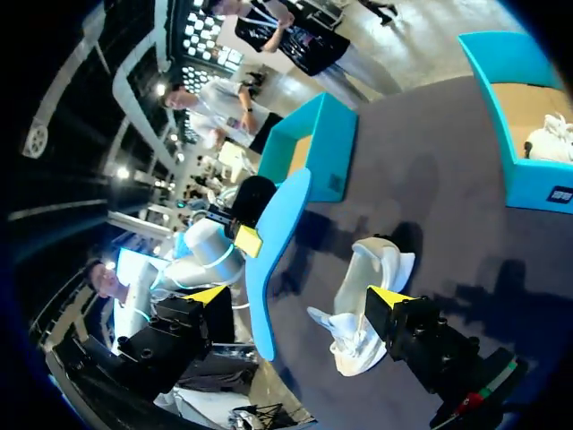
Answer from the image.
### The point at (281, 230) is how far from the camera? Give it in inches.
It's 7.1 in away.

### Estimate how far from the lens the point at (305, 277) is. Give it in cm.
54.7 cm or so.

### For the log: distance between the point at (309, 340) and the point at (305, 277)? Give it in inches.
~7.6 in

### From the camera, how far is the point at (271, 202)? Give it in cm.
About 23.0 cm.

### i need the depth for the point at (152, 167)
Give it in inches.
About 199.3 in from the camera.

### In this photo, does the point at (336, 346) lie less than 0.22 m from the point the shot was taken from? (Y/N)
N

